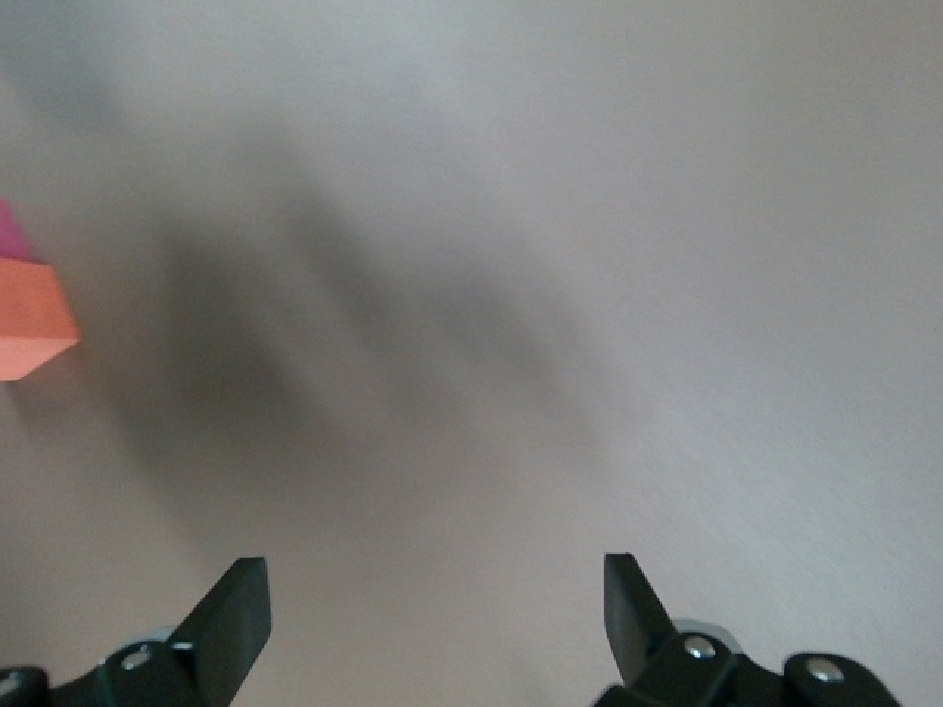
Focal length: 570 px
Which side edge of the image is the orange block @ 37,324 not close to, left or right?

right

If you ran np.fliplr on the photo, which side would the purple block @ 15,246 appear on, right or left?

right

